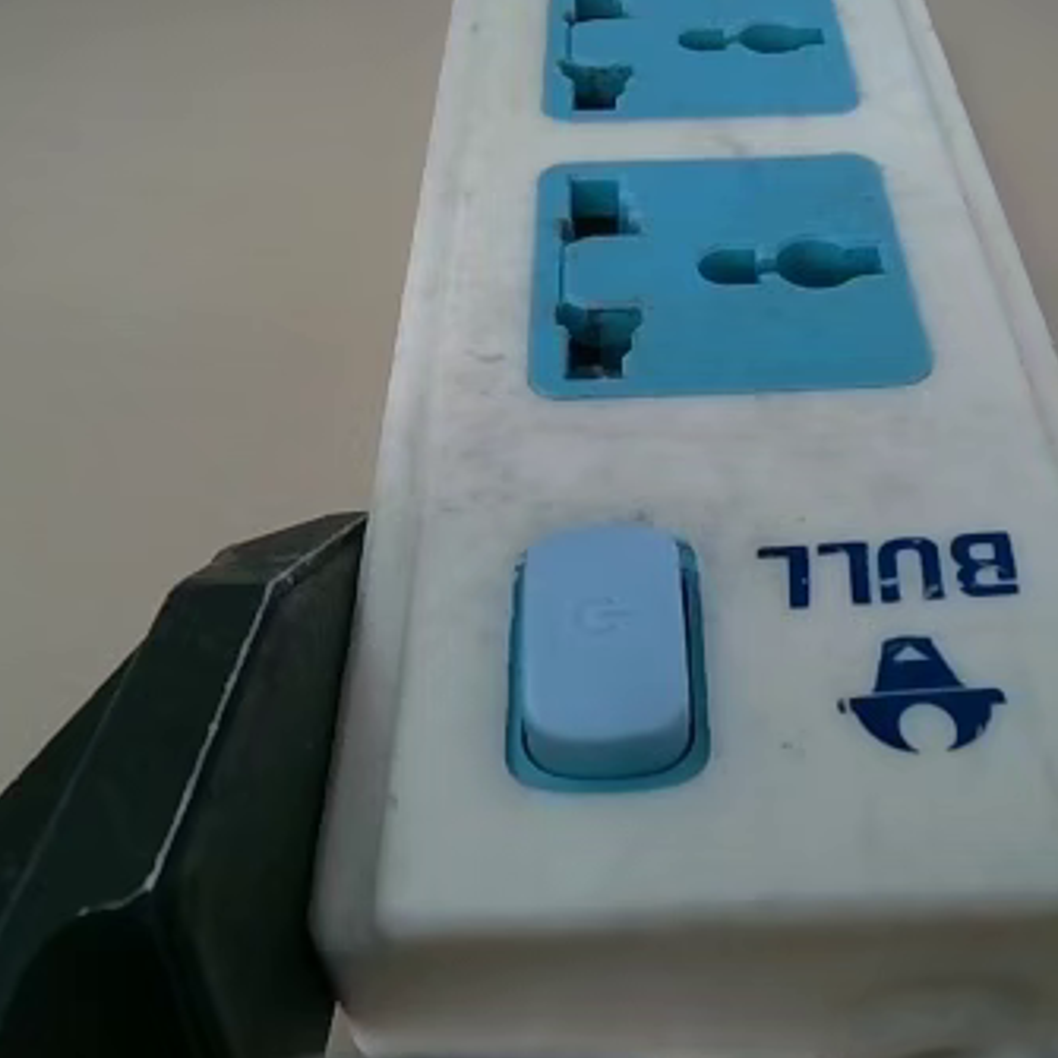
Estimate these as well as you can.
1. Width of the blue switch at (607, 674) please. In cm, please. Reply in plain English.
The blue switch at (607, 674) has a width of 1 cm.
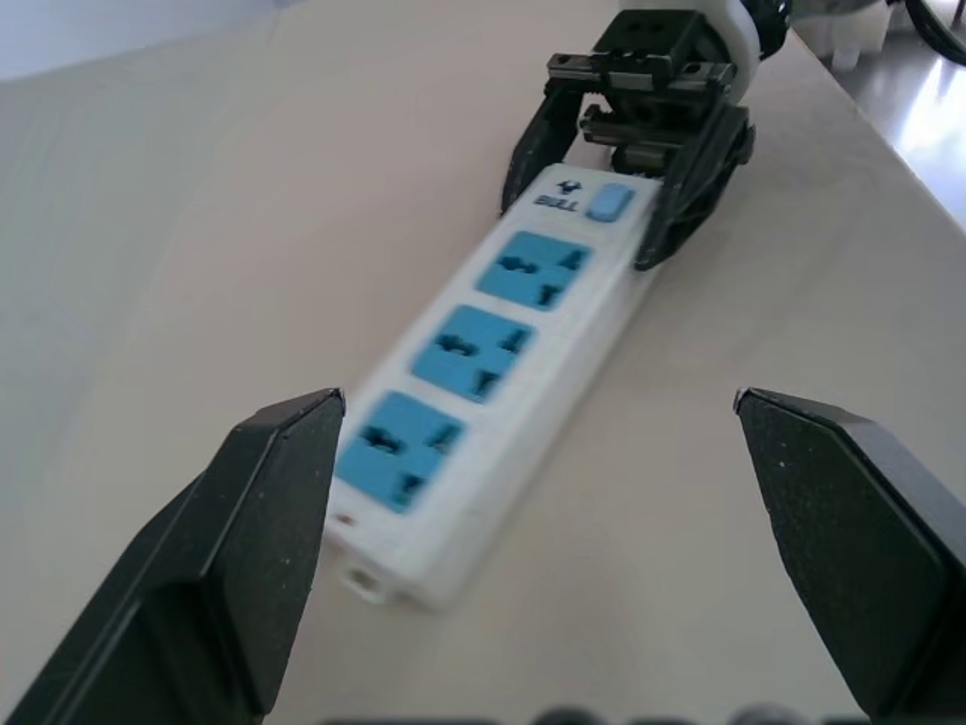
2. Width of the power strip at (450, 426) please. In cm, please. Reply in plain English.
The power strip at (450, 426) has a width of 6 cm.
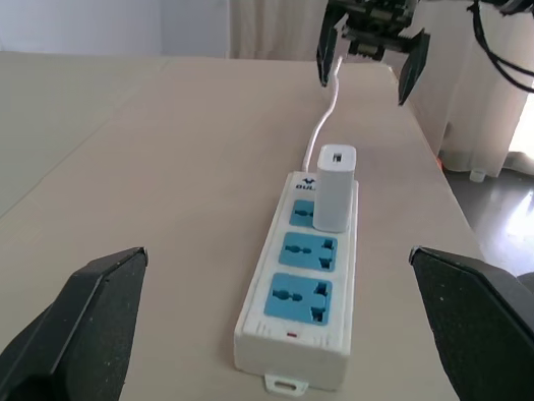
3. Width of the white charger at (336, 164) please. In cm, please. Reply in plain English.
The white charger at (336, 164) has a width of 2 cm.
